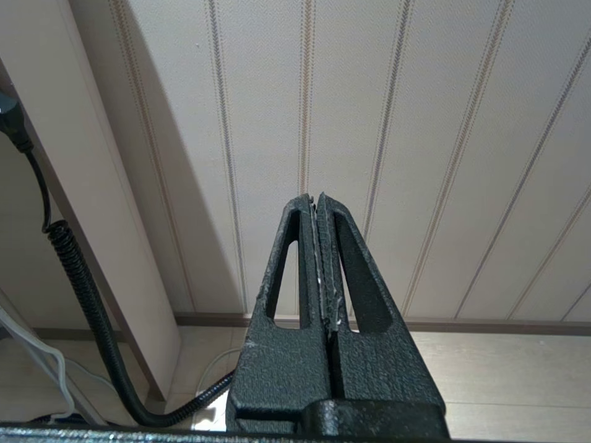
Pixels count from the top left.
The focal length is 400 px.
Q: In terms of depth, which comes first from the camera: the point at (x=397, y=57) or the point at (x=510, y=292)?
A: the point at (x=397, y=57)
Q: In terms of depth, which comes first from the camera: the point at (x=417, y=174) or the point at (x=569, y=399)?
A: the point at (x=417, y=174)
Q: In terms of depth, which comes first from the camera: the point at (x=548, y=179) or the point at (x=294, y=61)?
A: the point at (x=294, y=61)
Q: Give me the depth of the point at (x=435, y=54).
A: approx. 0.463 meters
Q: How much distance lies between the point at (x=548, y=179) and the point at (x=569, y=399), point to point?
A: approx. 0.527 meters
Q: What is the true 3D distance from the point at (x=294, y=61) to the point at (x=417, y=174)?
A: approx. 0.237 meters
